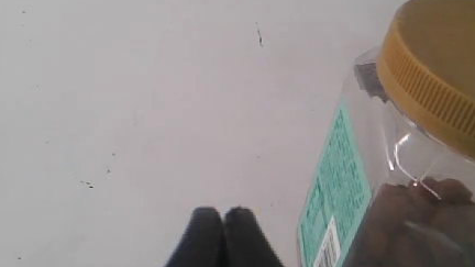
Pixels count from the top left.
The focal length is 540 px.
Question: I need to line up with the lid at <473, 64>. How far sideways, in meters? Format: JSON Count right as positive.
Answer: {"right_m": 0.084}

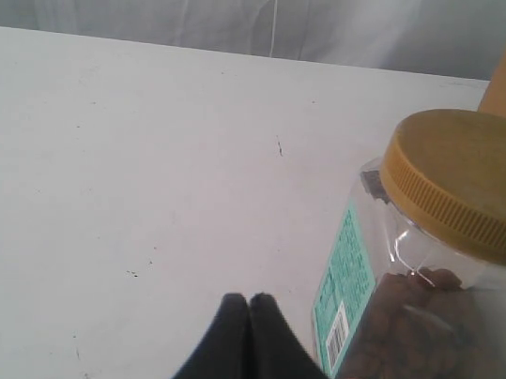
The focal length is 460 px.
Question: I need to line up with the lid at <462, 173>. How far sideways, in meters? Format: JSON Use signs: + is right.
Answer: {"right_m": 0.084}

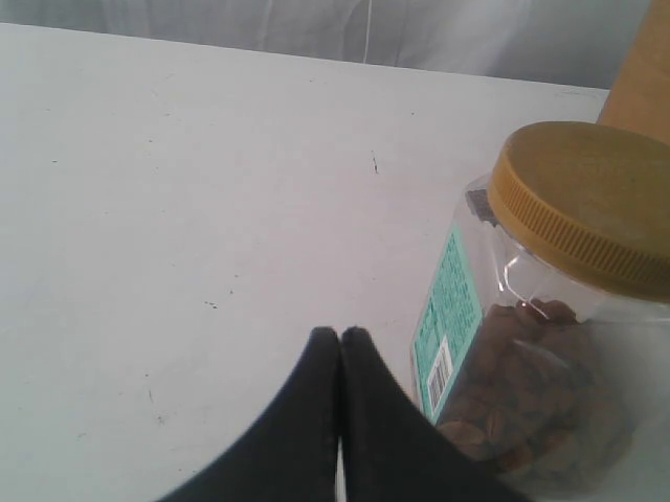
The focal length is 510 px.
Question: I need to line up with the jar at <540, 345>. How far sideways, in meters? Format: JSON Use signs: + is right.
Answer: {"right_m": 0.073}

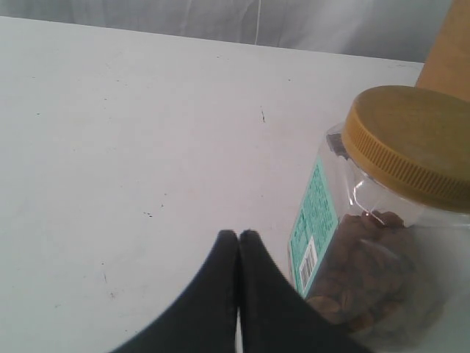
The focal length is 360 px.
Question: I need to line up with the lid at <407, 134>. How far sideways, in meters? Format: JSON Count right as positive.
Answer: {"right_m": 0.085}

